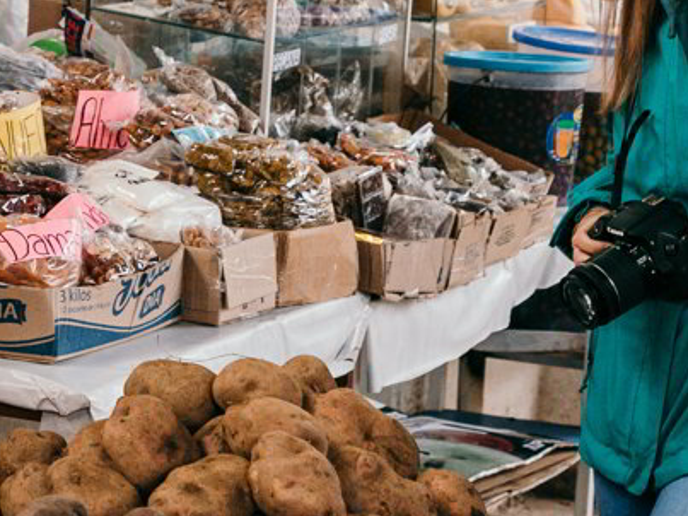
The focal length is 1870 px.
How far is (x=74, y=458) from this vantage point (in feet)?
7.53

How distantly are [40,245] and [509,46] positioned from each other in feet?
8.37

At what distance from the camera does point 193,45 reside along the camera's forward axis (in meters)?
4.50

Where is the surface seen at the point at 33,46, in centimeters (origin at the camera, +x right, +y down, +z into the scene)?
(-74, -50, 443)

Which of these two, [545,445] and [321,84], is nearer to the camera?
[545,445]

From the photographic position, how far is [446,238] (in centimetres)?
376

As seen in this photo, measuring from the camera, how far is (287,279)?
3.41 metres

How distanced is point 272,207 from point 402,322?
384 mm

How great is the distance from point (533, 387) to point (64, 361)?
270 cm

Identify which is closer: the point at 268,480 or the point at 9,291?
the point at 268,480

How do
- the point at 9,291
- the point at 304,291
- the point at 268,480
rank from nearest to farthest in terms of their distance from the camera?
the point at 268,480
the point at 9,291
the point at 304,291

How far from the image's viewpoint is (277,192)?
3576 millimetres

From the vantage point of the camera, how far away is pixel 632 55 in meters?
2.39

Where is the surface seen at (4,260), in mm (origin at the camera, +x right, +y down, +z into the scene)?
(-542, 4, 2982)

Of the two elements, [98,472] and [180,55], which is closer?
[98,472]

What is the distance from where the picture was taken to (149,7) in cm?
459

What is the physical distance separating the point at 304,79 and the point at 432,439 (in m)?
1.10

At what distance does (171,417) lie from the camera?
2.38 meters

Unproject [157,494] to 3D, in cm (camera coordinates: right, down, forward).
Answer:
(-22, 28, 223)

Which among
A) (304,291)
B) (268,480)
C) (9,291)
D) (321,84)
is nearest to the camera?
(268,480)

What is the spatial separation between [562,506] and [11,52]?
2.04 metres

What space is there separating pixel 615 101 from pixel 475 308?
5.29 ft

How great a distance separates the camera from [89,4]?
465 centimetres
